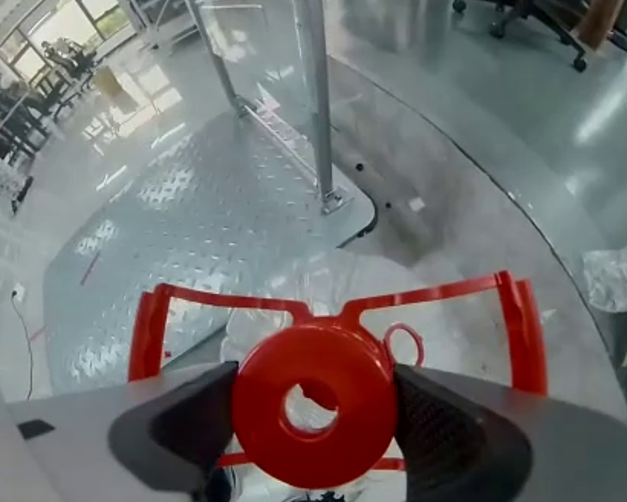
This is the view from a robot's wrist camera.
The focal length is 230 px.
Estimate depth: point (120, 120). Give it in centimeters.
134.0 centimeters
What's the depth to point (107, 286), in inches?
19.7 inches
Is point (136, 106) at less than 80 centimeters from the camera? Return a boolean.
False
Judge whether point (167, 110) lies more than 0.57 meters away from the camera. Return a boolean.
True
